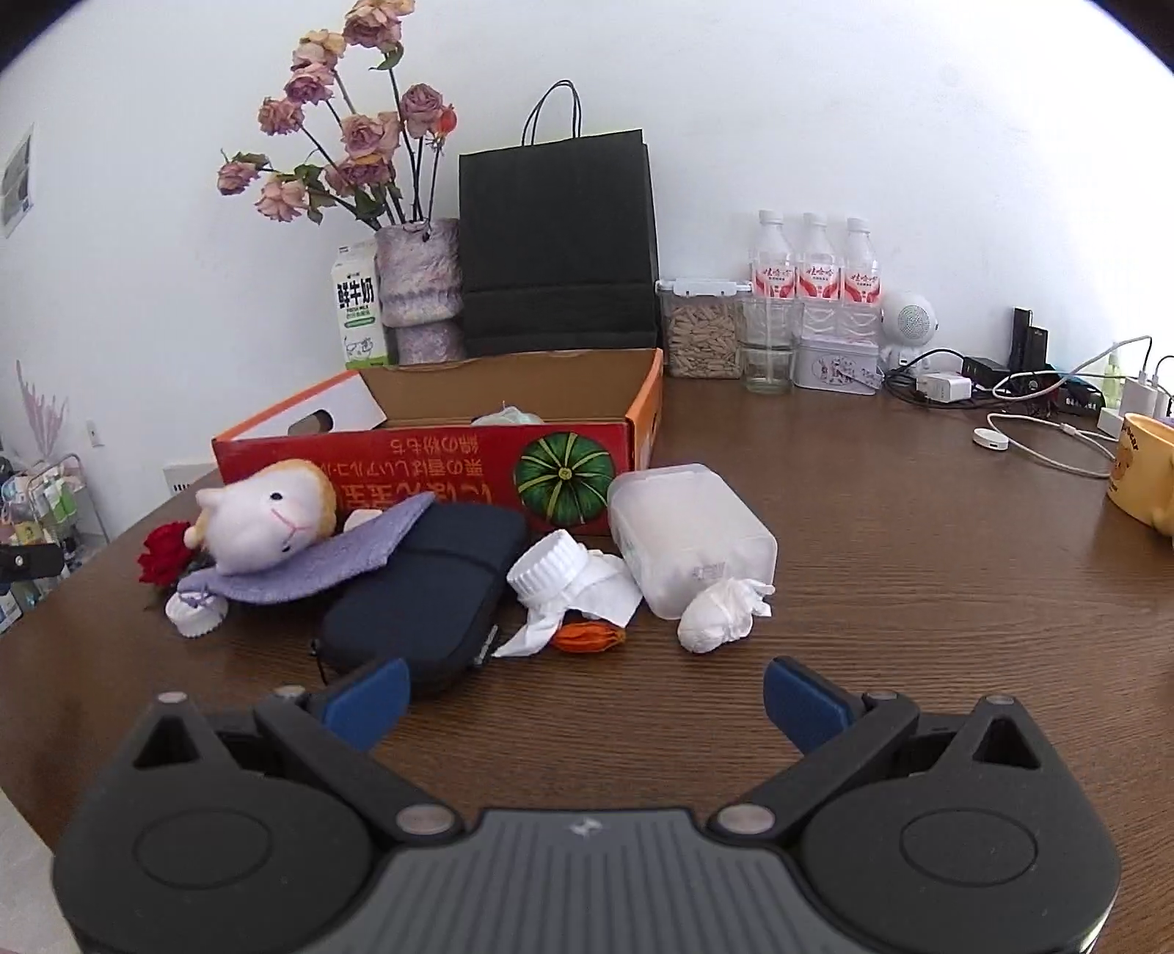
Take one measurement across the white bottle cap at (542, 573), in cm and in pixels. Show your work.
Real span ≈ 3.7 cm
Opposite edges: (519, 597), (575, 541)
Span in pixels = √((575 − 519)² + (597 − 541)²) = 79 px
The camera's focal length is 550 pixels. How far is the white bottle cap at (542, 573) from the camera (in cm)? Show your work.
Distance from the camera = focal length × real span ÷ span in pixels = 550 × 3.7 ÷ 79 = 25.8 cm
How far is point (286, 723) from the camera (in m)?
0.073
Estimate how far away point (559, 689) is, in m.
0.221
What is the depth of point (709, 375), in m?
0.669
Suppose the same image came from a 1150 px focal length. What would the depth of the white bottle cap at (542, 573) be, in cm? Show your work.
Distance from the camera = focal length × real span ÷ span in pixels = 1150 × 3.7 ÷ 79 = 53.9 cm
